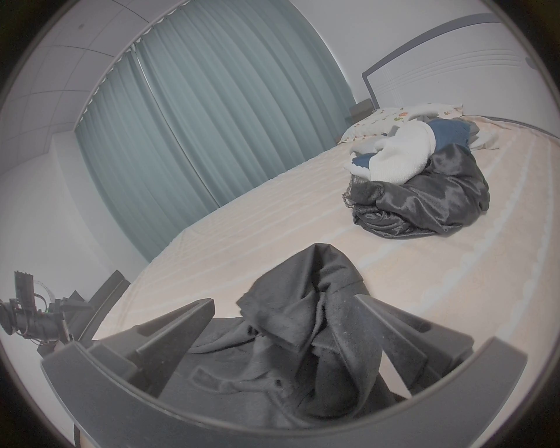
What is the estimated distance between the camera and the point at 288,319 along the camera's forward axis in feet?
0.380

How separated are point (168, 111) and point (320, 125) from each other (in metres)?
1.521

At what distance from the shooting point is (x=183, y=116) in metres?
1.121

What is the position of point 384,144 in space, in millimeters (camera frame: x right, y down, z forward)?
(184, -140, 213)

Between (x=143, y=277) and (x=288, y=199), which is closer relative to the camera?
(x=288, y=199)

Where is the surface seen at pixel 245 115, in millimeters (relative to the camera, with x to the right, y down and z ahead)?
(-308, -983, 1172)

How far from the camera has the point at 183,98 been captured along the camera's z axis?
103.6 centimetres

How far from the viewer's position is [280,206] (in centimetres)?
47.5

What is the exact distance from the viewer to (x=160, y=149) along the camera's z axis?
4.055ft

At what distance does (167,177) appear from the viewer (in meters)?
1.380

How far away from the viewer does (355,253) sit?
0.183 metres

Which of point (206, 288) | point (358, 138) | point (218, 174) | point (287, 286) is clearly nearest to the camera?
point (287, 286)

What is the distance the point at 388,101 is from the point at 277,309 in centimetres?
133.6

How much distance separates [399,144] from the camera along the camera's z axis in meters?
0.186

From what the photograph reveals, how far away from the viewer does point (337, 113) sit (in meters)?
1.215

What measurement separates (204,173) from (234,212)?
3.096 ft

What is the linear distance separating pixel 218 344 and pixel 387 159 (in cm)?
35.4

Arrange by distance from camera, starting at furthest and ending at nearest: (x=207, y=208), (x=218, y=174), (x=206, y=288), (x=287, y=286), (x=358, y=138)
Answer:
(x=207, y=208) → (x=218, y=174) → (x=358, y=138) → (x=206, y=288) → (x=287, y=286)

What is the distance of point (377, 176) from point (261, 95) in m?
1.433

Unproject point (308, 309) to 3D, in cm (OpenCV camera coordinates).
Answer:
(2.5, 7.2, 11.8)

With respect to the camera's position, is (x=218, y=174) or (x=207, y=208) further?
(x=207, y=208)

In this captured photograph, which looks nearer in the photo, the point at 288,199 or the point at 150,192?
the point at 288,199

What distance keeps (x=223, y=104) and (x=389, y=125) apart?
1345 mm
